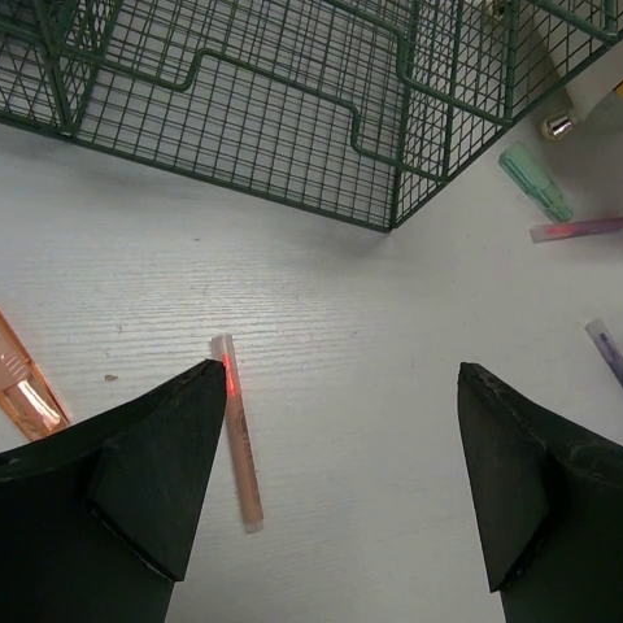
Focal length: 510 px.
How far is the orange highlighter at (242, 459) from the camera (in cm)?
31.1
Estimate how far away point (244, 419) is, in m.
0.32
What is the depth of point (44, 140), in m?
0.31
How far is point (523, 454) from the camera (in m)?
0.09
